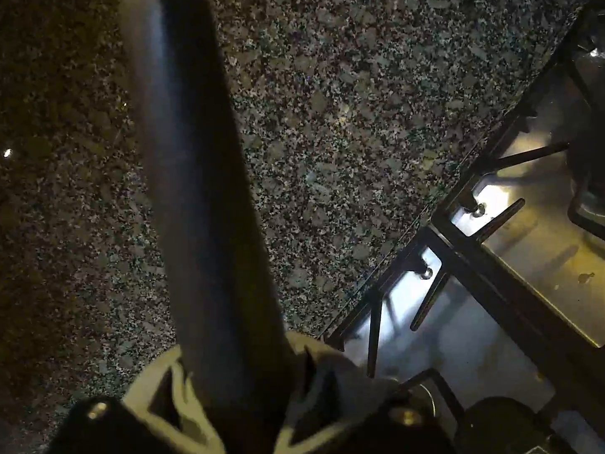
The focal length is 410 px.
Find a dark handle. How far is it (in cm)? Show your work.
Position in the image: (240, 360)
Endpoints: (163, 256), (260, 232)
Span in the image = √((260 - 163)² + (256 - 232)²) = 100 px
Physical span ≈ 2.1 cm
Distance from the camera = focal length × physical span / span in the image = 410 × 2.1 / 100 = 8.6 cm
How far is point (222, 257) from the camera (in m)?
0.08
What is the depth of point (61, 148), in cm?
44.1
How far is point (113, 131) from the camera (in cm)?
43.9
